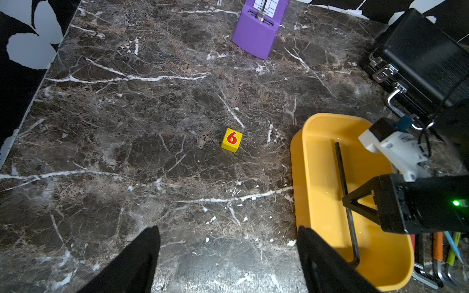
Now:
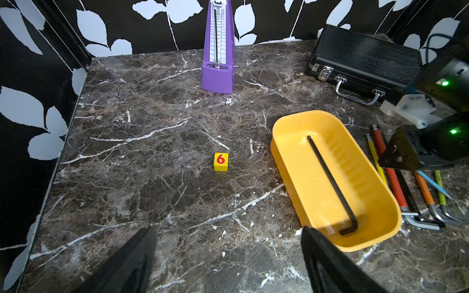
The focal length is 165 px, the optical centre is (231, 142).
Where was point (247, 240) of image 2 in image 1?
[235, 233]
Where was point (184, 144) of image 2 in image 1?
[194, 104]
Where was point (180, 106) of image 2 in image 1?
[201, 54]
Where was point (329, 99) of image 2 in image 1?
[374, 107]
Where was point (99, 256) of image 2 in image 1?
[74, 199]
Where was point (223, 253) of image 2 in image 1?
[206, 239]
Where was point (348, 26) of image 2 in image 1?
[434, 20]
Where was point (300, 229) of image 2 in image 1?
[294, 240]
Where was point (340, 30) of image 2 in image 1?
[425, 21]
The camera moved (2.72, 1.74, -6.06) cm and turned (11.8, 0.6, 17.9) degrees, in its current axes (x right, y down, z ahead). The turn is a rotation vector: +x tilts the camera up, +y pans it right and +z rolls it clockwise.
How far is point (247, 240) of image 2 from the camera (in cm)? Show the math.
Match in image 1: (235, 233)
Lens distortion: small, but non-square pixels can throw off triangulation
Estimated depth ≈ 29.5 cm
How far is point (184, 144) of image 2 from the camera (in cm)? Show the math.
Match in image 1: (194, 104)
Lens distortion: small
Without the rotation = (194, 104) rotated by (-11.8, -0.6, -17.9) degrees = (188, 151)
Shift in y = 151 − 144 = 7 px, too small to triangulate
Estimated depth ≈ 38.8 cm
